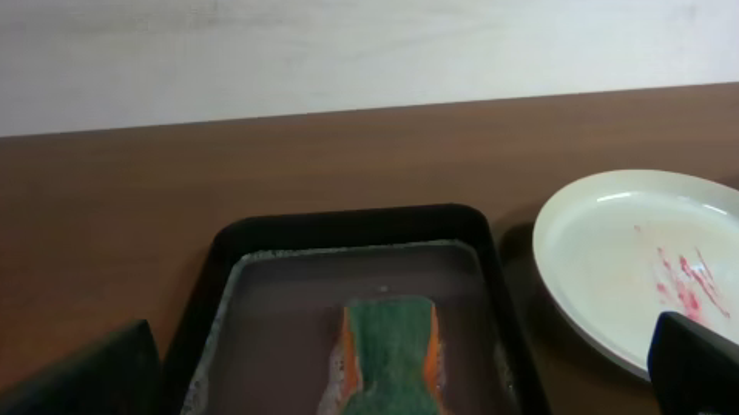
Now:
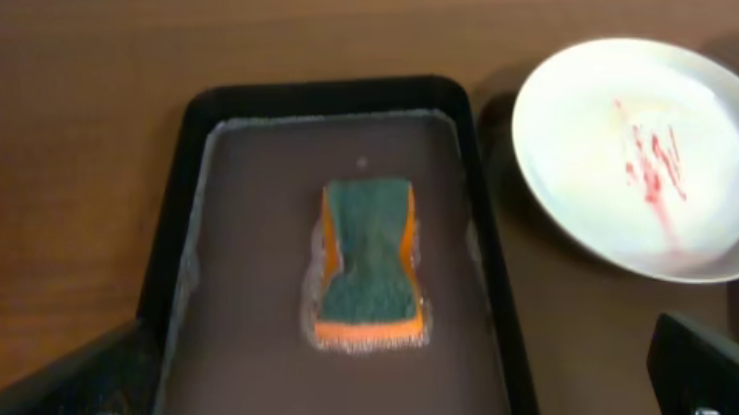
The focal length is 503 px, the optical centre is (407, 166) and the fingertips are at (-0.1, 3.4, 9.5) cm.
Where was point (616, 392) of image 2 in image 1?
out of view
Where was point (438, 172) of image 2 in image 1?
[462, 296]
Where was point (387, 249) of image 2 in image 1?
[409, 365]
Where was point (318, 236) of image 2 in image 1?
[336, 358]
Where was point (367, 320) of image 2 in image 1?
out of view
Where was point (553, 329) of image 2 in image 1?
out of view
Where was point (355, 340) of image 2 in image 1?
out of view
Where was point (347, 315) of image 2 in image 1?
out of view
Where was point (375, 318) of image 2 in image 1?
out of view
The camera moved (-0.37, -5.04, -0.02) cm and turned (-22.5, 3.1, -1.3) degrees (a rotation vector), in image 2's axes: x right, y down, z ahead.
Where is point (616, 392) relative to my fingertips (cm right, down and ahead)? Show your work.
Match in image 1: out of view, so can't triangulate
Depth by eye ~ 25.9 cm
Right of the camera ~ 10.9 cm
Down from the camera ~ 11.8 cm
Offset = (right, down, depth) - fingertips = (10.9, 11.8, 25.9) - (-0.1, 3.4, 9.5) = (11.0, 8.4, 16.4) cm
Would closing now pinch that exact spot? no
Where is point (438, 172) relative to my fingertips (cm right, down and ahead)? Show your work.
Match in image 1: (462, 296)
Lens distortion: small
Without the rotation = (462, 296) rotated by (22.5, -3.1, 1.3) degrees = (433, 96)
Shift in y = 96 - 172 = -76 px
Pixels from centre = 96 - 166 = -70 px
Depth = (focal length * move down - pixels from centre * move ahead) / shift = (503 * (-5.04) - (-70) * (-0.02)) / (-76) = (-2535.12 - 1.4) / (-76) = -2536.52 / (-76) = 33.4 cm
Right of the camera = (x - centre x) * depth / focal length = (438 - 407) * 33.4 / 503 = 2.1 cm
Down from the camera = (y - centre y) * depth / focal length = (172 - 166) * 33.4 / 503 = 0.4 cm
Offset = (right, down, depth) - fingertips = (2.1, 0.4, 33.4) - (-0.1, 3.4, 9.5) = (2.2, -3.0, 23.9) cm
Would closing now pinch that exact spot? no
